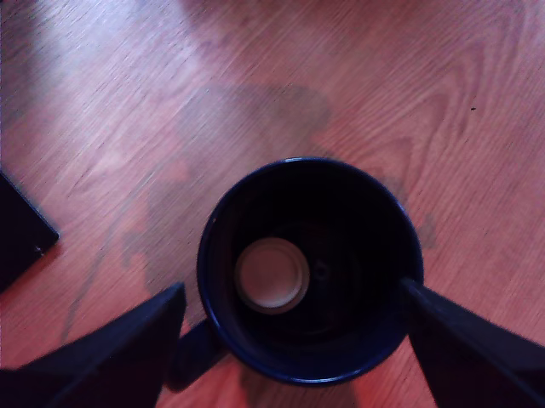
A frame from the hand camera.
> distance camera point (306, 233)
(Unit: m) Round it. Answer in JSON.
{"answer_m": 0.22}
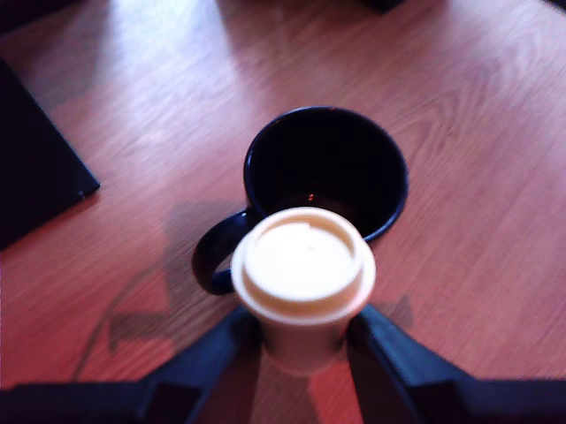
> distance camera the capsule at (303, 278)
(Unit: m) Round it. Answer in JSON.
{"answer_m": 0.09}
